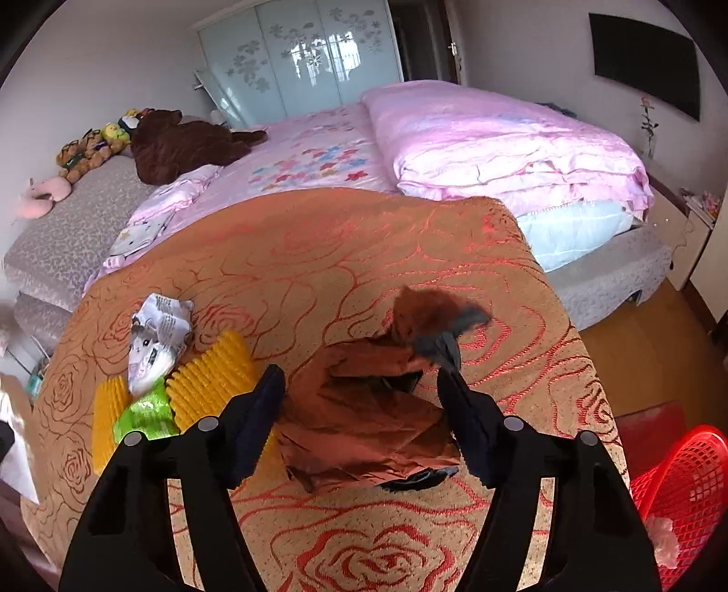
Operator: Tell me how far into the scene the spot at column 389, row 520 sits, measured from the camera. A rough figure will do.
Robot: 10cm
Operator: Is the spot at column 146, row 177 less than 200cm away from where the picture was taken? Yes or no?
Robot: yes
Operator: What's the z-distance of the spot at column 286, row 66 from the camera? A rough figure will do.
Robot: 235cm
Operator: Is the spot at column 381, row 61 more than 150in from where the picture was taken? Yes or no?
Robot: no
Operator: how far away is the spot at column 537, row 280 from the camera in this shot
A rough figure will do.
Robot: 18cm
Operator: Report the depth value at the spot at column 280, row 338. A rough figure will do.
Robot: 18cm
